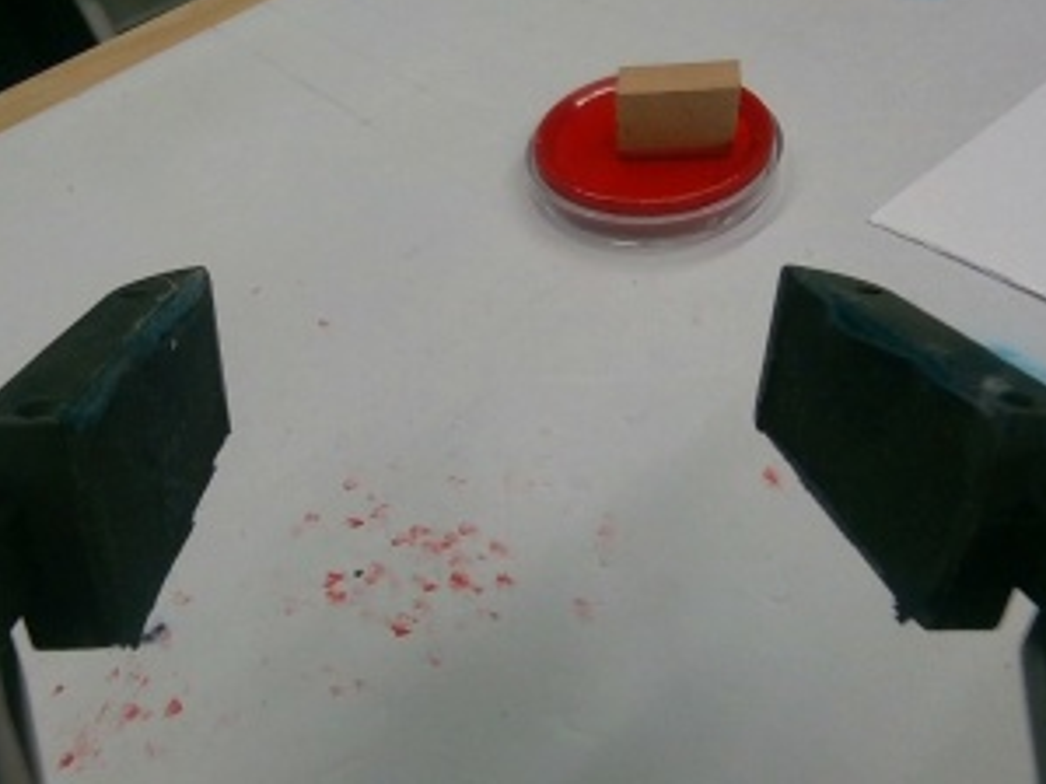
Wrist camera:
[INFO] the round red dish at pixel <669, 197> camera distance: 22.5 cm
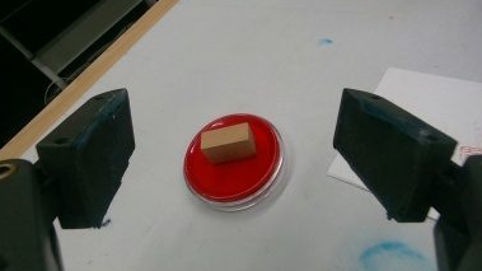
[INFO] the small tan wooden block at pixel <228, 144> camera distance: 18.9 cm
